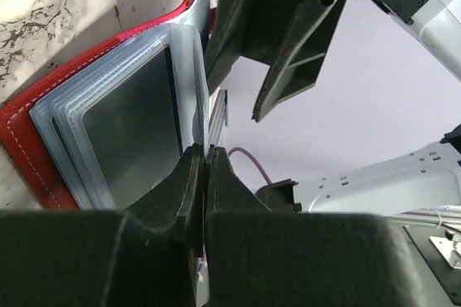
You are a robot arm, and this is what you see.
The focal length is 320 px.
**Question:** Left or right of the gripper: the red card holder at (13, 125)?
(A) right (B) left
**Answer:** B

